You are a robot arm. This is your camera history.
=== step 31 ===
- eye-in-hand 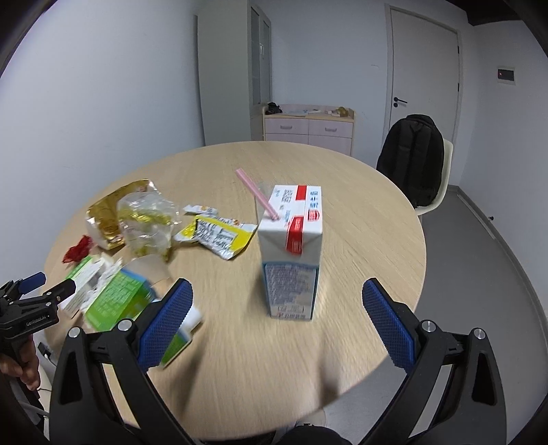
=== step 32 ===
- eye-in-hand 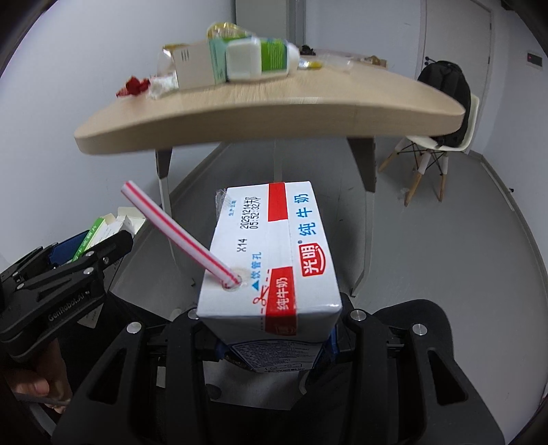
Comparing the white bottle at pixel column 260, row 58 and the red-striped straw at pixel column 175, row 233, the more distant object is the white bottle.
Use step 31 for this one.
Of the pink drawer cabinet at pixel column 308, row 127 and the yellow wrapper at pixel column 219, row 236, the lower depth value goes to the yellow wrapper.
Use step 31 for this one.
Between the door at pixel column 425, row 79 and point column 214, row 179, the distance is two hundred forty-six centimetres.
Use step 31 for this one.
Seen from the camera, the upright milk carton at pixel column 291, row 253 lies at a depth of fourteen centimetres.
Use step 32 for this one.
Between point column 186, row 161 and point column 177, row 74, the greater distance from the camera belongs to point column 186, row 161.
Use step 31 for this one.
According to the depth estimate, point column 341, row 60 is one hundred fifty-nine centimetres from the camera.
